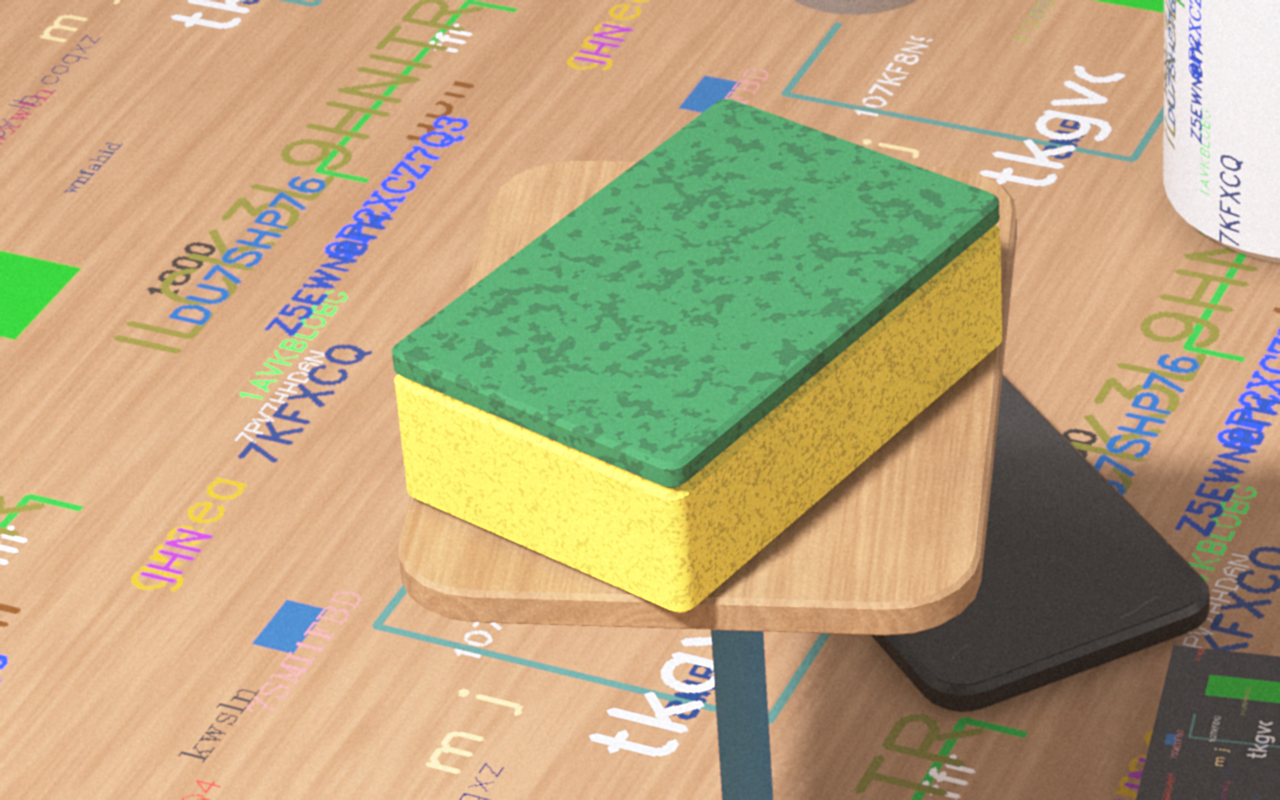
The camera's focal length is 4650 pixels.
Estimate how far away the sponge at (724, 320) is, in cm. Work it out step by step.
Actual size: about 11.5 cm
Edges: (484, 527), (908, 163)
Apparent size = sqrt((908 - 484)^2 + (527 - 163)^2) = 559 px
Distance from the camera = focal length * actual size / apparent size = 4650 * 11.5 / 559 = 95.7 cm
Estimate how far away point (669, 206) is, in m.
0.926
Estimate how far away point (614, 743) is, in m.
1.109
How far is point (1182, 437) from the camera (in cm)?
119.3
